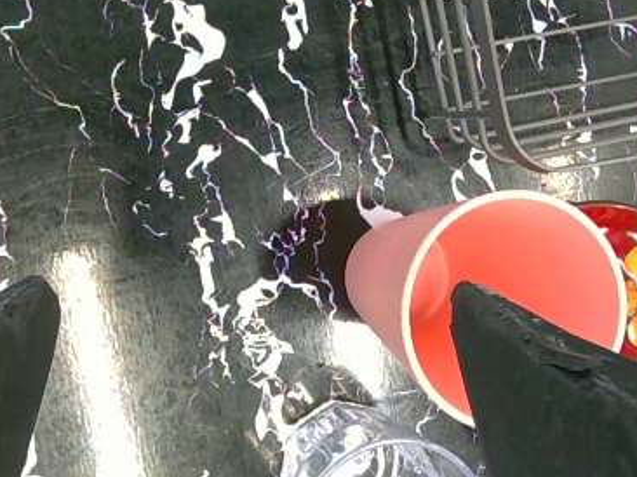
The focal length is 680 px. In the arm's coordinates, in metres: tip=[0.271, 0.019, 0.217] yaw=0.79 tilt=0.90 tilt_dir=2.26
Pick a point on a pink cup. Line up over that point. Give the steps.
Pink cup: pixel (524, 244)
Where the gripper would land: (205, 255)
Offset right in the picture ≈ 0.127 m
Offset up in the picture ≈ 0.009 m
Picture right, in the arm's axes = (cos(yaw), sin(yaw)) = (cos(0.79), sin(0.79)) = (0.704, 0.710)
Picture up, in the arm's axes = (-sin(yaw), cos(yaw)) = (-0.710, 0.704)
Move = offset right × picture right + offset up × picture up = 0.127 × (0.704, 0.710) + 0.009 × (-0.710, 0.704) = (0.083, 0.097) m
Goal = tip + move = (0.271, 0.019) + (0.083, 0.097) = (0.354, 0.116) m
Length of the move = √(0.083² + 0.097²) = 0.128 m
Lined up before moving (within 0.02 m)? 0.128 ≥ 0.02, so no
